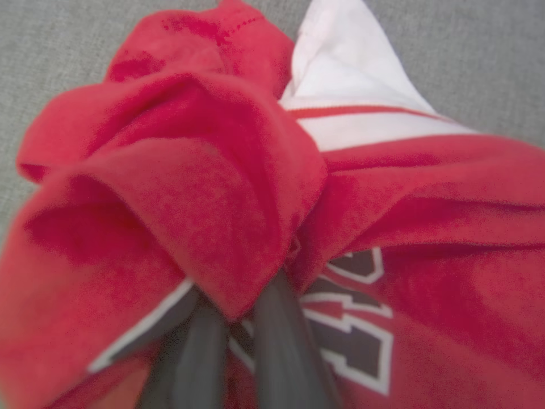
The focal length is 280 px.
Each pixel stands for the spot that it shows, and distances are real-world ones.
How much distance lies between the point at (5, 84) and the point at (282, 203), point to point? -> 0.138 meters
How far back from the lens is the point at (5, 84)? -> 0.110 meters
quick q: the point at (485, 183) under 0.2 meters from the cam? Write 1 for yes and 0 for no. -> 1
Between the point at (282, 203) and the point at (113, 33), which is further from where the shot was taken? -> The point at (113, 33)
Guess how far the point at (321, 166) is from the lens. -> 0.079 meters
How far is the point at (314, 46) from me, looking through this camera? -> 0.095 meters
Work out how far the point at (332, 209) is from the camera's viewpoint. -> 0.077 meters
